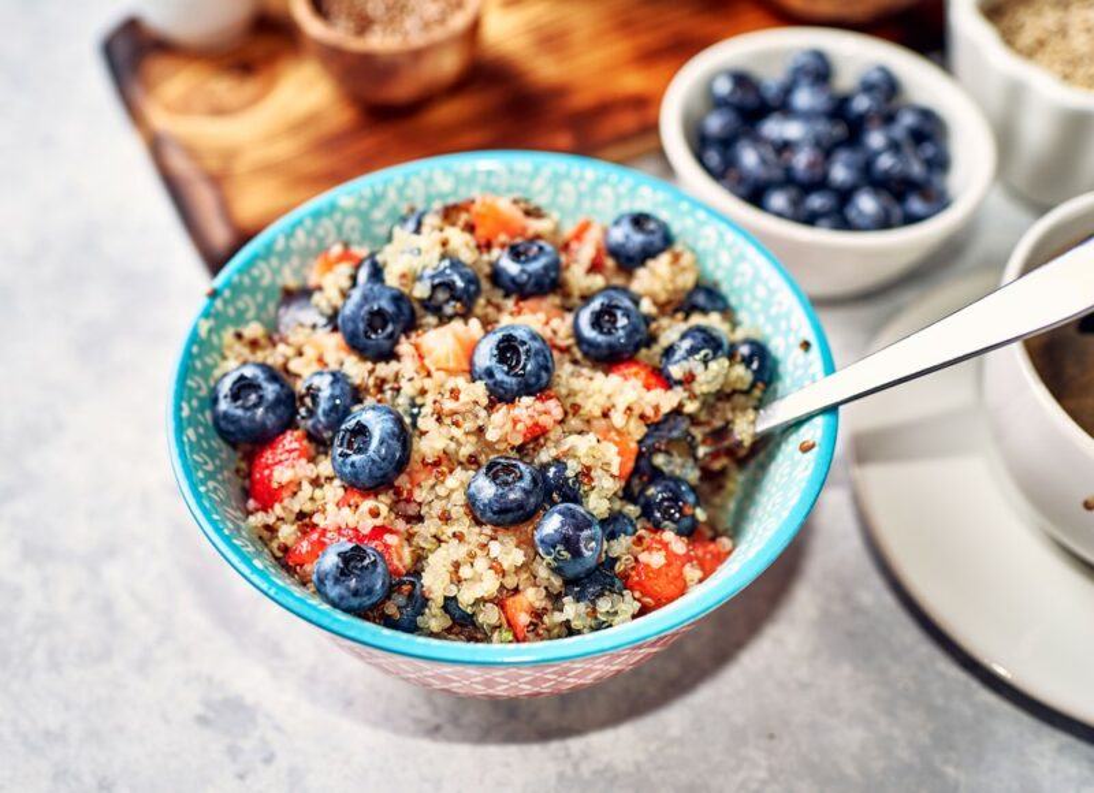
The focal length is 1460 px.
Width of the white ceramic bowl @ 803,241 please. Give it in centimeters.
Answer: 8.7 cm.
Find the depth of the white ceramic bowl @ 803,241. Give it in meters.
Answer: 0.355 m.
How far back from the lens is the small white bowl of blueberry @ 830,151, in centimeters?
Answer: 38.7 cm.
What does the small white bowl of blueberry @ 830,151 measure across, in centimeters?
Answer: 8.8 cm.
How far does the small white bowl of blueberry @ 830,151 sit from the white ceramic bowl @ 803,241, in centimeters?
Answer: 4.4 cm.
